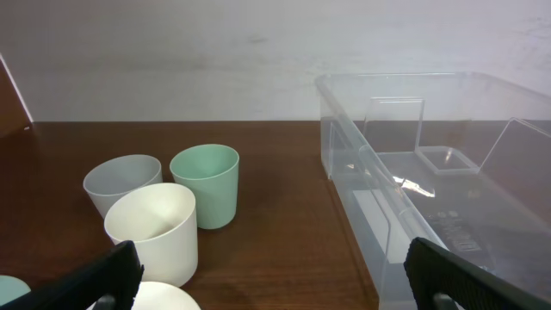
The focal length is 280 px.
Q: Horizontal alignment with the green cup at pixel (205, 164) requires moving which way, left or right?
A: Left
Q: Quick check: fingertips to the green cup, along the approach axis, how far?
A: 0.242 m
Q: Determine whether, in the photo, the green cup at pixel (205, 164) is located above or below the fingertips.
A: Above
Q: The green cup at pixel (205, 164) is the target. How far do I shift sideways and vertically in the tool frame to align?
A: Left by 0.089 m; down by 0.093 m
